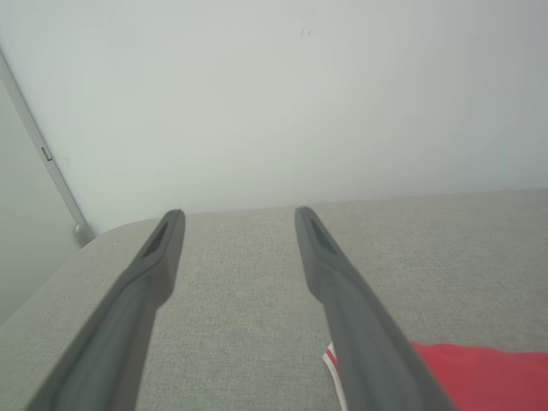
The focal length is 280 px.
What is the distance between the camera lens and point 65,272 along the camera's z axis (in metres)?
0.39

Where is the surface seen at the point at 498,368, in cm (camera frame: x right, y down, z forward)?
(15.1, 11.0, 19.2)

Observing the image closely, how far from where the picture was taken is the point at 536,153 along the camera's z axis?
56.2 cm

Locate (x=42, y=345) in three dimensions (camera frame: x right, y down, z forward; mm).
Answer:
(-242, 147, 270)

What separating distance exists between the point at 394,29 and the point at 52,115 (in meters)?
0.77

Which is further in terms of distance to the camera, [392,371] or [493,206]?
[493,206]

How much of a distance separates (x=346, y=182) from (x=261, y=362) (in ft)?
1.57

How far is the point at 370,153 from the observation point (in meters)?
0.60

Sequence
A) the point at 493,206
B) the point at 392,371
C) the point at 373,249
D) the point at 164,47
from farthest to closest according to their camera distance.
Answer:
1. the point at 164,47
2. the point at 493,206
3. the point at 373,249
4. the point at 392,371

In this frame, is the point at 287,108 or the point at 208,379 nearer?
the point at 208,379

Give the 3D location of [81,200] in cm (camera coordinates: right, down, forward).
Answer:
(-54.5, -1.5, 74.7)

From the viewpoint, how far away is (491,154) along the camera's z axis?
0.57 metres

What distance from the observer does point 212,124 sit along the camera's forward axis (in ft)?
1.97

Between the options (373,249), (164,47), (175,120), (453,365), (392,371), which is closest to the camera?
(392,371)

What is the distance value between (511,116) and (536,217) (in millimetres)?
295

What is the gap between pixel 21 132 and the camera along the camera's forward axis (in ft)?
1.97

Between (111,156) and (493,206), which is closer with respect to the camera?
(493,206)

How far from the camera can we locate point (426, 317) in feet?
0.80

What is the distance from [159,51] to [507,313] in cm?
65.7

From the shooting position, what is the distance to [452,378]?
19.5 cm

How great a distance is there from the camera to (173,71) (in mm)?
553

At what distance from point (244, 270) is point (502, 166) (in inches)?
22.95

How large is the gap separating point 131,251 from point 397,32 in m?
0.58
